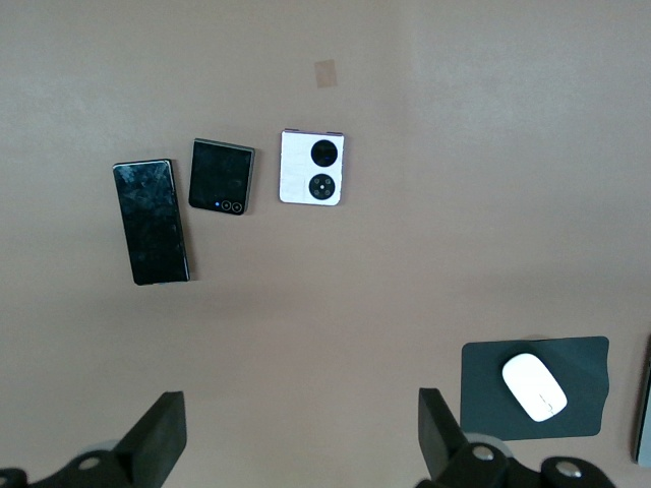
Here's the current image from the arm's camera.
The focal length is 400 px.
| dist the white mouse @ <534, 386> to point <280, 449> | 37.0 cm |
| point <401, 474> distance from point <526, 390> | 22.5 cm |
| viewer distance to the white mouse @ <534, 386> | 52.9 cm |
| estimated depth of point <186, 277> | 50.8 cm |
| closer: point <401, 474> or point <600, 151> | Point <600, 151> |
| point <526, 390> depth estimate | 53.0 cm |
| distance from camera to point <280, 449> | 57.9 cm |
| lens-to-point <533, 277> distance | 51.9 cm |
